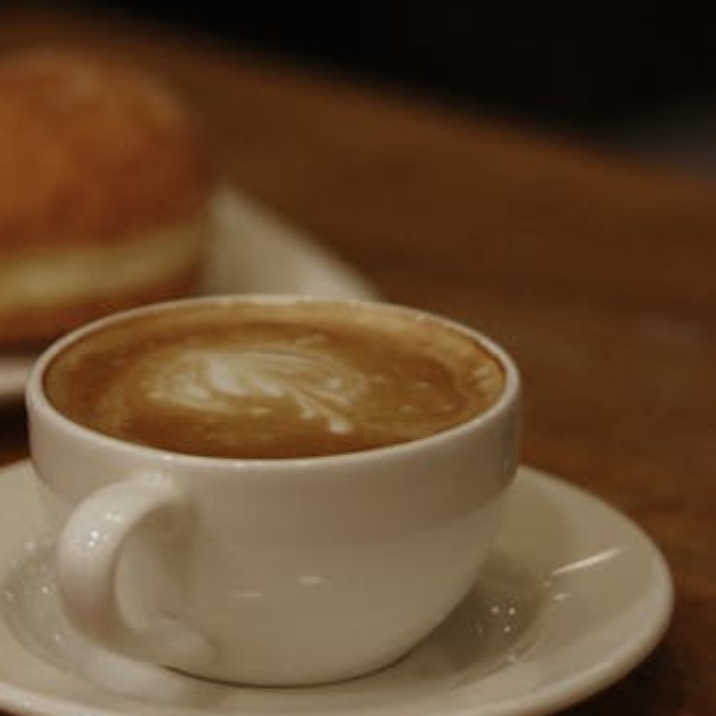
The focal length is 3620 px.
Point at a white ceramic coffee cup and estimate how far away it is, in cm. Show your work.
Position in the image: (271, 537)
Edges: (56, 541), (498, 524)
Apparent size = sqrt((498 - 56)^2 + (541 - 524)^2) = 442 px
Physical size: about 8.1 cm
Distance = focal length * physical size / apparent size = 3620 * 8.1 / 442 = 66.3 cm
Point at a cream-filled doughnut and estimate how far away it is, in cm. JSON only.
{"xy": [22, 198], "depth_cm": 92.3}
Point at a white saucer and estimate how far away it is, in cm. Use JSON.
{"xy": [434, 695], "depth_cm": 67.2}
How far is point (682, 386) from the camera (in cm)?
89.2
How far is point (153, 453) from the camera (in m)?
0.664
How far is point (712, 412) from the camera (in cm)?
87.3
